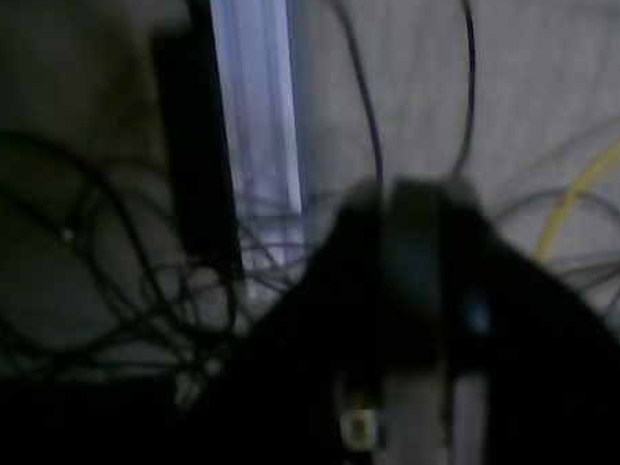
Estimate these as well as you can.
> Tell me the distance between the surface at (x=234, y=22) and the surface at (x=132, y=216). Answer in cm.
about 20.5 cm
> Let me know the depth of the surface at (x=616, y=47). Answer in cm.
about 59.2 cm
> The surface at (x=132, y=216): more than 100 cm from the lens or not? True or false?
false
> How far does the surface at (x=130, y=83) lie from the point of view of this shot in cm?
about 66.3 cm
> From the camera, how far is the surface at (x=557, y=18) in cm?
about 59.0 cm
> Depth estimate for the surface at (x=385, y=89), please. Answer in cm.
about 63.3 cm
